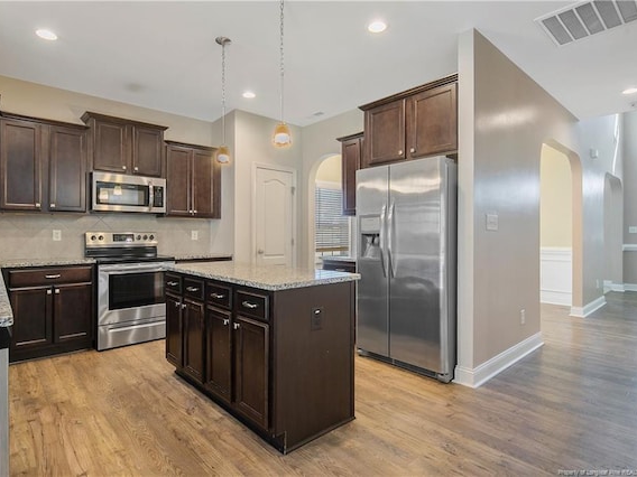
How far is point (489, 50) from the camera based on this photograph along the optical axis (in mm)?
3164

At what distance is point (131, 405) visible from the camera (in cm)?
263

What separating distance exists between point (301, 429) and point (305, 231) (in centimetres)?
383

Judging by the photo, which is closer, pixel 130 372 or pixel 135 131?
pixel 130 372

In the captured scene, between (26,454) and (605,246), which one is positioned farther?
(605,246)

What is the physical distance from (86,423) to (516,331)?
361 cm

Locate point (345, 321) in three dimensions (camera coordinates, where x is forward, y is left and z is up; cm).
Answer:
(238, -17, -53)

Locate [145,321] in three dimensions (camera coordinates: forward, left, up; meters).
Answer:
(4.21, 1.94, -0.93)

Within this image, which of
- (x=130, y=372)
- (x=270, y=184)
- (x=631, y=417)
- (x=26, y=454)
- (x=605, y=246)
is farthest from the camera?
(x=605, y=246)

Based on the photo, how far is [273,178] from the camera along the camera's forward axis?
5.46 meters

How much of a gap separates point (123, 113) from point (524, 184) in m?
4.67

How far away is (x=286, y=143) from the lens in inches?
115

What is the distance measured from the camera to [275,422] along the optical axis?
2.02m

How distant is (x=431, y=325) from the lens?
3103 millimetres

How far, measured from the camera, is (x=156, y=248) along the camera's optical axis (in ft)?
16.0

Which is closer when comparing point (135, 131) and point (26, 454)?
point (26, 454)

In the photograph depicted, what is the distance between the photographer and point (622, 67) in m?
3.67

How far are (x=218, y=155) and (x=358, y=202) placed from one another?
1.56 meters

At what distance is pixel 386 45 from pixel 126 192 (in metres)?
3.26

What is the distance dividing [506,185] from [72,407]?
12.8 feet

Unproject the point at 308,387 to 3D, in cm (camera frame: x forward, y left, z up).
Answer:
(217, 5, -87)

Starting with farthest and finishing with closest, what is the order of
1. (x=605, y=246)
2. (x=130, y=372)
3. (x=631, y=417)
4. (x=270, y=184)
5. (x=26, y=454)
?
(x=605, y=246), (x=270, y=184), (x=130, y=372), (x=631, y=417), (x=26, y=454)

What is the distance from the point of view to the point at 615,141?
23.4 feet
